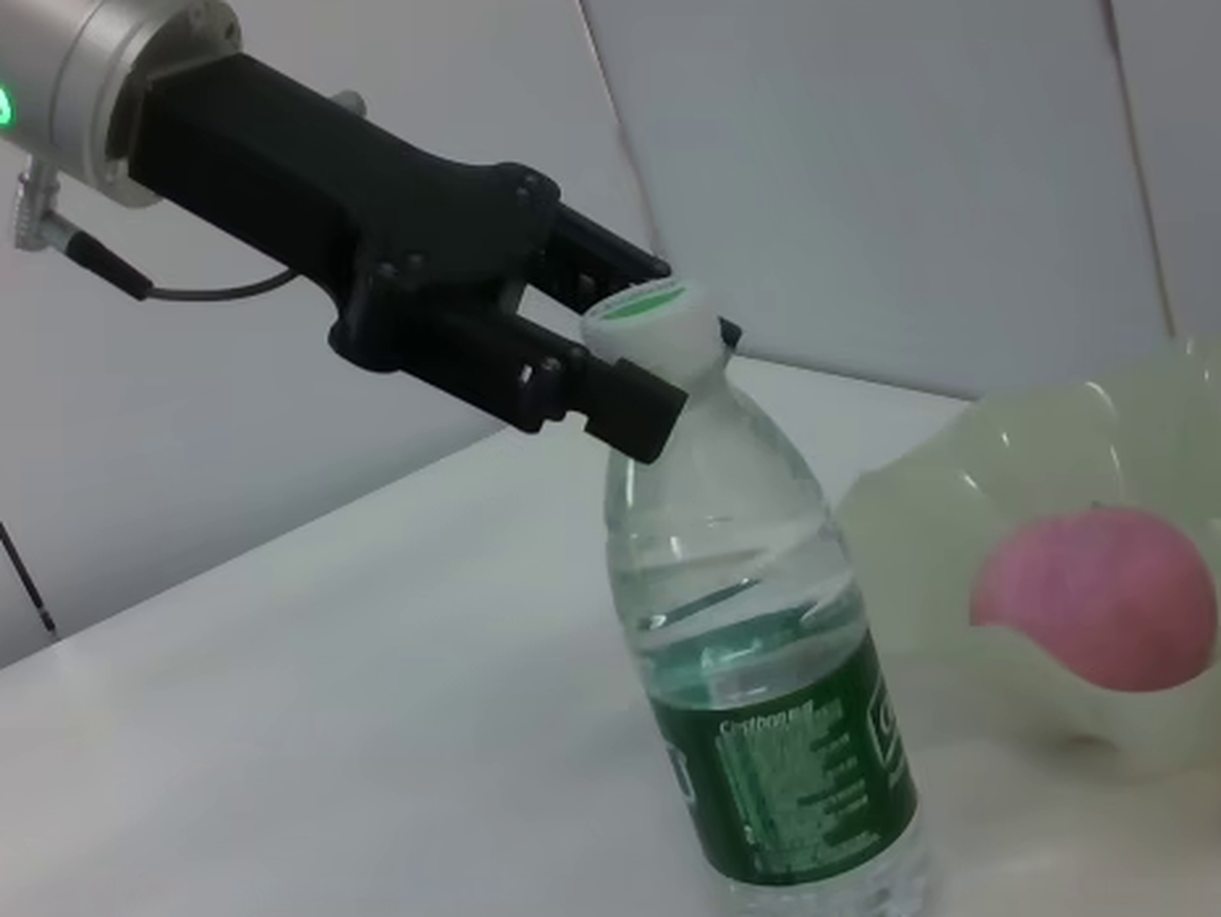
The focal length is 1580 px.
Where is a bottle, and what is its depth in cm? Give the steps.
Pixel: (737, 598)
Endpoints: (636, 659), (855, 586)
Span in the image = √((855 - 636)² + (659 - 586)²) = 231 px
True span ≈ 5.7 cm
Distance = focal length × true span / span in the image = 1580 × 5.7 / 231 = 39.0 cm
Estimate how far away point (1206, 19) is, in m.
0.532
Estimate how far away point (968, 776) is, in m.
0.473
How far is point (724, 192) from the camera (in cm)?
85.9
